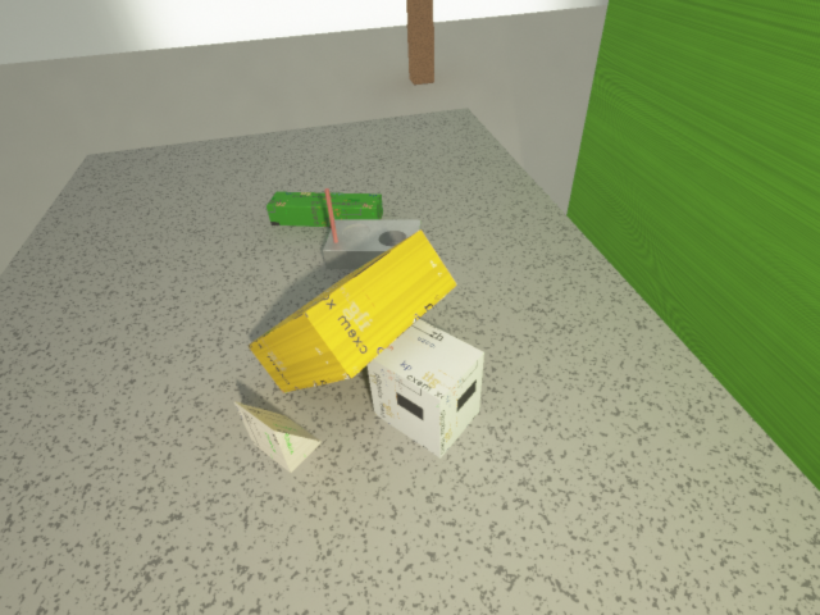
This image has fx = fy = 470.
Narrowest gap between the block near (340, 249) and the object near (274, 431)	18.9 cm
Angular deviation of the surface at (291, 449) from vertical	0 deg
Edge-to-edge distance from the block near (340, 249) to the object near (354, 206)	1.9 cm
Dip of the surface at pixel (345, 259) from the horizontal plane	90 deg
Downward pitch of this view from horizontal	41 deg
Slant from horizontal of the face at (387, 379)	90 deg
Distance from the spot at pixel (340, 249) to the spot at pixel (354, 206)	8.1 cm
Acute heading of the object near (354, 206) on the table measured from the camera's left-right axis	7 deg
